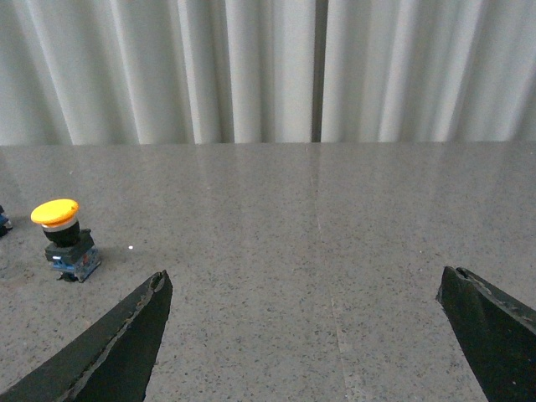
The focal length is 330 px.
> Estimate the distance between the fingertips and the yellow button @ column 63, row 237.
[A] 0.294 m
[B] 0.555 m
A
